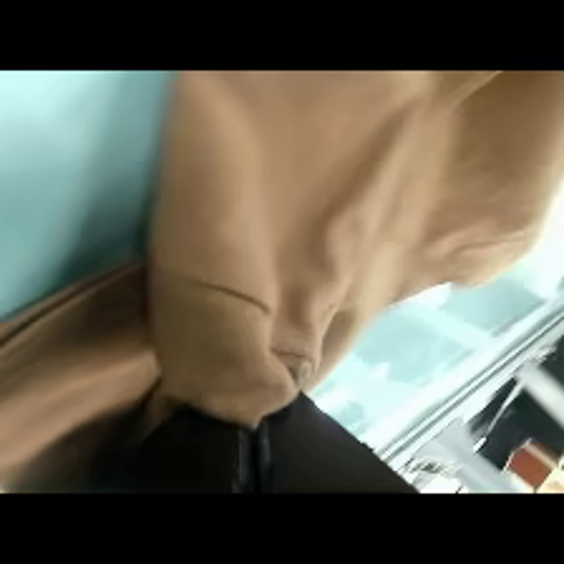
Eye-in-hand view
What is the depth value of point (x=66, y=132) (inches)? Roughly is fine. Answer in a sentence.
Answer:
The z-distance from the camera to point (x=66, y=132) is 5 inches.
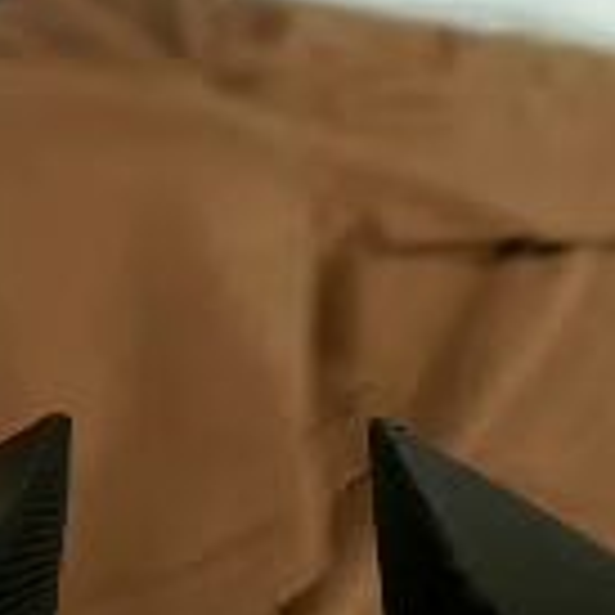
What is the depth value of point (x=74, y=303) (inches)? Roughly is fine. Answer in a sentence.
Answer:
The z-distance from the camera to point (x=74, y=303) is 11 inches.
